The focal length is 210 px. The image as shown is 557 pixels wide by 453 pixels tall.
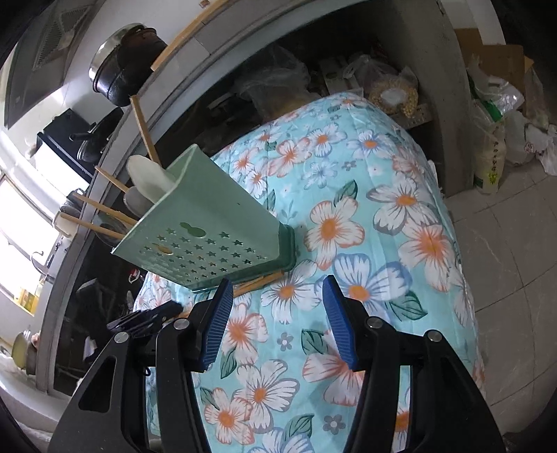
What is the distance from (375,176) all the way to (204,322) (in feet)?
0.66

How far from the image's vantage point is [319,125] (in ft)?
0.97

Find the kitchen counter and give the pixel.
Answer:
(265,38)

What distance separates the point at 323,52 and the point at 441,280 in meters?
0.83

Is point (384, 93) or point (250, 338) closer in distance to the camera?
point (250, 338)

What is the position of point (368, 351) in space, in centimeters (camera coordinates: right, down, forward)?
(3.4, 4.4, 6.4)

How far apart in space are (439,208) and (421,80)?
16.83 inches

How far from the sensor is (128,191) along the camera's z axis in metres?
0.15

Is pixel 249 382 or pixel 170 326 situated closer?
pixel 170 326

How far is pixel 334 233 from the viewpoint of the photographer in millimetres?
192

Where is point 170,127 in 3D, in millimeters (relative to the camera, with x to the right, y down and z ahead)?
(-267, -260, 450)

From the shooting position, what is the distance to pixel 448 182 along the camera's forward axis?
0.52m

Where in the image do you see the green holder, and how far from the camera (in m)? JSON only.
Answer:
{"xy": [209, 230], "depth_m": 0.170}

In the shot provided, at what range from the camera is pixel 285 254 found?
21.8cm

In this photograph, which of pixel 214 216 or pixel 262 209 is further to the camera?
pixel 262 209

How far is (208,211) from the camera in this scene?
5.95 inches

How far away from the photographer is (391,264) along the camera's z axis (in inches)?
5.76

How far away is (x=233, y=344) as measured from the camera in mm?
201

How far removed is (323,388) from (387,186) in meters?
0.19
